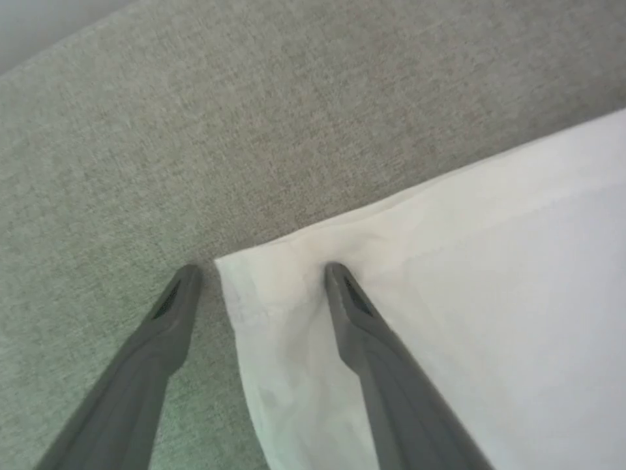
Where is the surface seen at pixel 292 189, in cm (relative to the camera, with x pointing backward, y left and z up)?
(-10.1, 0.7, 1.4)

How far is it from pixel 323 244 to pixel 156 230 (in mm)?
53

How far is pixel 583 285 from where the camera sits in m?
0.107

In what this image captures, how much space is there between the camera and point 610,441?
105 mm

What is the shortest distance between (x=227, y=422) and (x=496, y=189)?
0.110 metres

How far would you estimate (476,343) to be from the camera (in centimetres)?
10.3

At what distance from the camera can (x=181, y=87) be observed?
0.098 metres

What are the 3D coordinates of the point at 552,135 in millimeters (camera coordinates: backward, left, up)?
(-109, -77, 32)

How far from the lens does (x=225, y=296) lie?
9.8 cm

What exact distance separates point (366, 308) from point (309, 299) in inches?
0.77

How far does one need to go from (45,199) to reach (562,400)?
173mm

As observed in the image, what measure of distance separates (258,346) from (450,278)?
0.062 m

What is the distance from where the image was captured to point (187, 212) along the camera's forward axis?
97 mm

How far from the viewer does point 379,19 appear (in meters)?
0.104

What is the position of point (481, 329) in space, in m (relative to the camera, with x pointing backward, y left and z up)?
(-0.104, -0.051, -0.029)

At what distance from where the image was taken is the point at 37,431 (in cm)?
9.1

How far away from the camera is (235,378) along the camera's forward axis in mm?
98

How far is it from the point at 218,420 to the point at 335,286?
55mm
